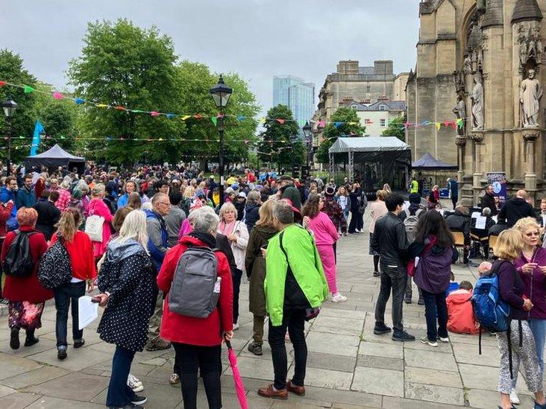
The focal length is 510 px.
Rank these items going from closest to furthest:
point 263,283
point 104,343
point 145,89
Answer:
point 263,283 → point 104,343 → point 145,89

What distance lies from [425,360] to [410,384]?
82 centimetres

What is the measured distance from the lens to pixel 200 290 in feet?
13.0

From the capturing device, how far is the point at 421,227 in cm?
668

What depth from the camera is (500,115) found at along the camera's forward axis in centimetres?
1714

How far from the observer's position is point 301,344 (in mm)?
4989

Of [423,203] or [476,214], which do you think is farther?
[423,203]

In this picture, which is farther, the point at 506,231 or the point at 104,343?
the point at 104,343

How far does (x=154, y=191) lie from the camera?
13.3m

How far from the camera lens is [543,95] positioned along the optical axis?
16213mm

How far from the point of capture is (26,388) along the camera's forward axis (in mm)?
5096

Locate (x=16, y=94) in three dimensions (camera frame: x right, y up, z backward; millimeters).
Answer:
(-22522, 9640, -43885)

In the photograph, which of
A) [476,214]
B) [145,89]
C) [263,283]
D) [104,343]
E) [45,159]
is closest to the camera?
[263,283]

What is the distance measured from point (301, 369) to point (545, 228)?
6281mm

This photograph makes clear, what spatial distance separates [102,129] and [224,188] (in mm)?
27149

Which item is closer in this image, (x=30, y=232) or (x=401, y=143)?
(x=30, y=232)

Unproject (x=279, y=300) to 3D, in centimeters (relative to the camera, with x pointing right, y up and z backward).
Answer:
(6, -90, -479)

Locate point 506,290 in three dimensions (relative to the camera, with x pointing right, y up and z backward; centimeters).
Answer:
(205, -76, -457)

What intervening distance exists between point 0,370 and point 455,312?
235 inches

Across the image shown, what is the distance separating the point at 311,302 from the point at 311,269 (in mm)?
311

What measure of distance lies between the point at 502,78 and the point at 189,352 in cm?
1627

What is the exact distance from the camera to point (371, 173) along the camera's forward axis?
30123mm

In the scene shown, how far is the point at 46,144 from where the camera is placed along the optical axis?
54.8 metres
